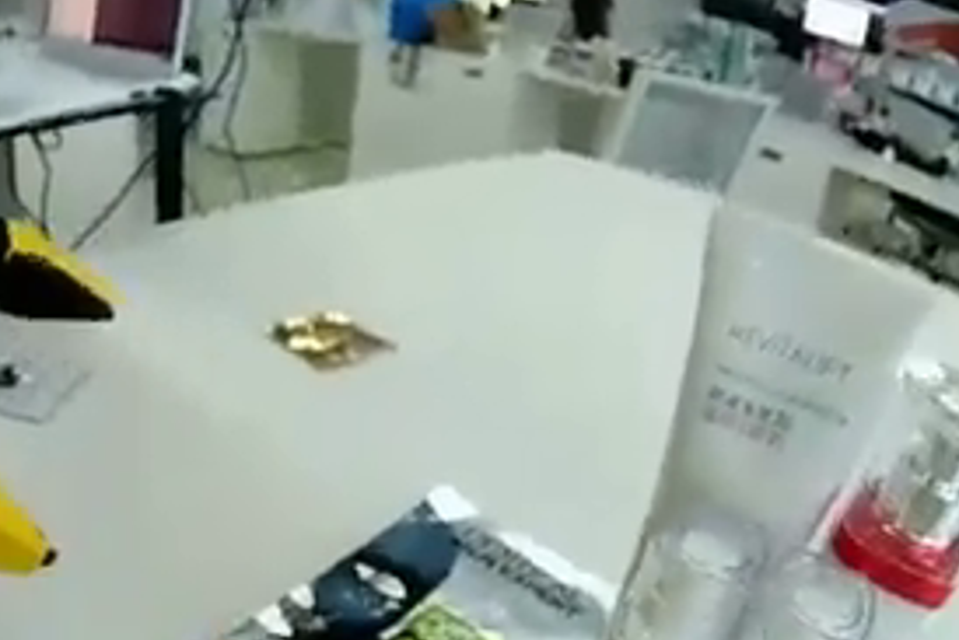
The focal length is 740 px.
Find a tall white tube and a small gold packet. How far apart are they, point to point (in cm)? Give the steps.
Tall white tube: pixel (778, 382), depth: about 16.6 cm
Small gold packet: pixel (330, 340), depth: about 48.9 cm
Offset across the image: about 14.5 cm
Depth offset = 48.9 - 16.6 = 32.3 cm
Total distance = sqrt(offset across the image^2 + depth offset^2) = sqrt(14.5^2 + 32.3^2) = 35.4 cm
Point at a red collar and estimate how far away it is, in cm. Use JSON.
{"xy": [901, 557], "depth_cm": 14.9}
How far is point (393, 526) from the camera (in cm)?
32.9
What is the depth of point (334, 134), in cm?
362.3
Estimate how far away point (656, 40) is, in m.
4.55
